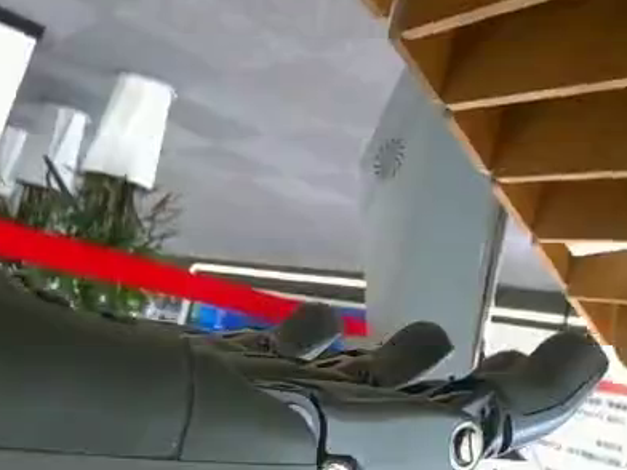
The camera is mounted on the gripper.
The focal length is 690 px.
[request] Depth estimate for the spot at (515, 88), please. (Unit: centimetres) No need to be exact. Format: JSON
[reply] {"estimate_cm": 15}
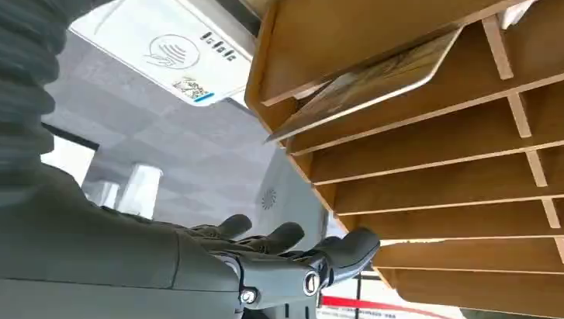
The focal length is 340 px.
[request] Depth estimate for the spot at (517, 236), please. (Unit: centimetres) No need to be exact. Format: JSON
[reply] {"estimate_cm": 15}
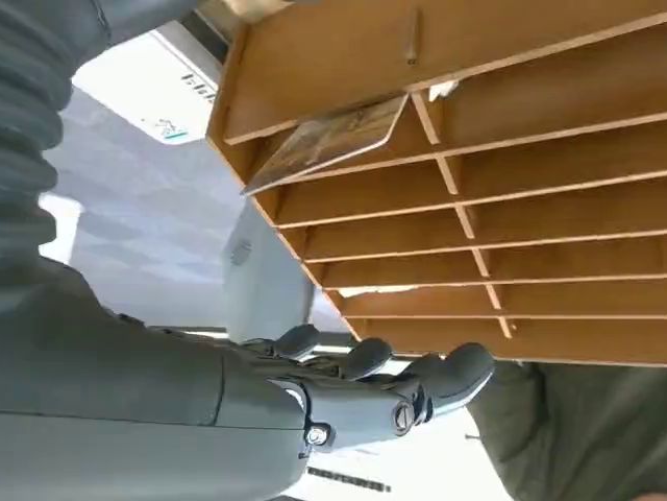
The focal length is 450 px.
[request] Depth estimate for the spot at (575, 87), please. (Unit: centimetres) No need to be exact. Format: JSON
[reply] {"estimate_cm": 15}
